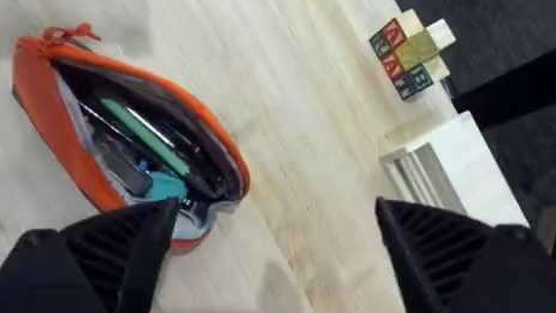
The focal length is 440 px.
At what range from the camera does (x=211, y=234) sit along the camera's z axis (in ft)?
1.44

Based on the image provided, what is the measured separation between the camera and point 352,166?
519 millimetres

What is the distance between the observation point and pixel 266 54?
512mm

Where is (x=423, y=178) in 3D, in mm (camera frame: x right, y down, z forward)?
(167, 26, 508)

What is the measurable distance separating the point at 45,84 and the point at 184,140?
0.398 feet

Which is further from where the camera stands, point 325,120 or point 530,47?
point 530,47

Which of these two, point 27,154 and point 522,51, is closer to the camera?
point 27,154

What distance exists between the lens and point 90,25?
444 millimetres

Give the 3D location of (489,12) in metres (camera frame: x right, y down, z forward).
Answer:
(0.992, -0.676, 2.098)

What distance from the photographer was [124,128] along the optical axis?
0.39 metres

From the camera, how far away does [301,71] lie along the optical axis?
0.52m

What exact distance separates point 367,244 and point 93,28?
1.226ft

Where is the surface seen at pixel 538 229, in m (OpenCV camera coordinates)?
(1.081, 0.303, 1.829)

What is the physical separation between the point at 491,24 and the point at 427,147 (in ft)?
6.19

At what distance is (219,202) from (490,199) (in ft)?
1.06

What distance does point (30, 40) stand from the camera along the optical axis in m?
0.35

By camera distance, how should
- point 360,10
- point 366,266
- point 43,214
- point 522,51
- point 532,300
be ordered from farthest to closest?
1. point 522,51
2. point 360,10
3. point 366,266
4. point 43,214
5. point 532,300

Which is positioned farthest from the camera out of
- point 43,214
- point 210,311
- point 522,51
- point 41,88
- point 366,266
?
point 522,51

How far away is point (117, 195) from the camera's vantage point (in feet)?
1.14

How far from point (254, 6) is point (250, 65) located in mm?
75

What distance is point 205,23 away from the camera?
492mm

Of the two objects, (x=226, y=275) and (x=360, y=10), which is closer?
(x=226, y=275)

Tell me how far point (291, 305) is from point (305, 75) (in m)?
0.26
